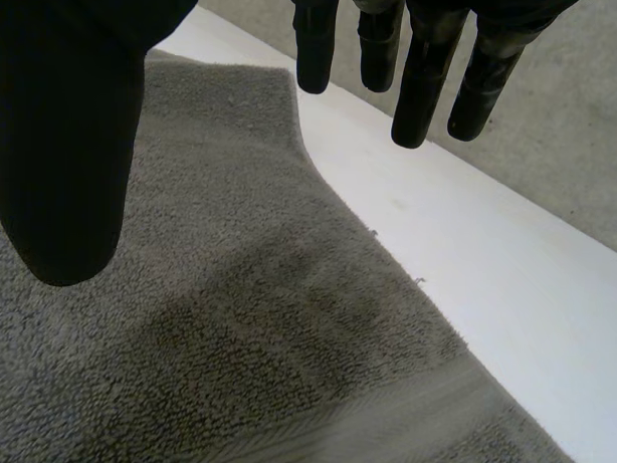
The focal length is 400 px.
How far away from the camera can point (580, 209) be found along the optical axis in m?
0.633

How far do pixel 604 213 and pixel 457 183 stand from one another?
9.17 inches

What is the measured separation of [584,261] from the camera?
0.581m

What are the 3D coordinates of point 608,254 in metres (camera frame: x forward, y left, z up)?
(0.615, -0.462, -0.036)

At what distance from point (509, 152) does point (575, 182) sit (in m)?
0.106

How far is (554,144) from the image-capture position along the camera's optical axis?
2.035ft

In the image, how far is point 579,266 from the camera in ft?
1.862

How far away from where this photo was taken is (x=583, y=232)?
640 millimetres

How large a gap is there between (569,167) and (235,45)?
23.86 inches

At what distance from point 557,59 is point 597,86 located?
6.8 cm

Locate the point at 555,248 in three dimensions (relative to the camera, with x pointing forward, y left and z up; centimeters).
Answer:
(58.1, -36.0, -2.5)

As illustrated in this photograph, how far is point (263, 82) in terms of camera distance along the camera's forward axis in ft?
1.271

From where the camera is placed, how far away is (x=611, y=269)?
58.5cm

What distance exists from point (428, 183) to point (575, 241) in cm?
25.2

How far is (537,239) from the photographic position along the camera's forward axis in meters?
0.582

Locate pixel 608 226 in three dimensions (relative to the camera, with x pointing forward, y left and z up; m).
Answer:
(0.621, -0.468, 0.008)

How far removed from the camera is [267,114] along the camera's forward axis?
0.384 metres

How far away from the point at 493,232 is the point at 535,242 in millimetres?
73
